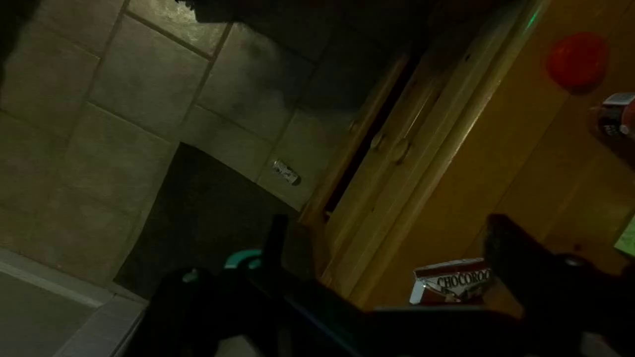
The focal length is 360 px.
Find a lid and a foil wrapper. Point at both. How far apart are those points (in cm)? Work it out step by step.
Lid: pixel (578, 59), depth ~ 38.6 cm
Foil wrapper: pixel (451, 282), depth ~ 41.1 cm
Offset in the image plane ~ 27.4 cm
Depth offset = 41.1 - 38.6 = 2.5 cm
Straight-line distance = sqrt(offset in the image plane**2 + depth offset**2) = sqrt(27.4**2 + 2.5**2) = 27.5 cm
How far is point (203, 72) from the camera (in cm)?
125.9
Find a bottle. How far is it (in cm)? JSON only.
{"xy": [617, 116], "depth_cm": 38.7}
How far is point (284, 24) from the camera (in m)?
1.241
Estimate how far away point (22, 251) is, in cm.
137.0
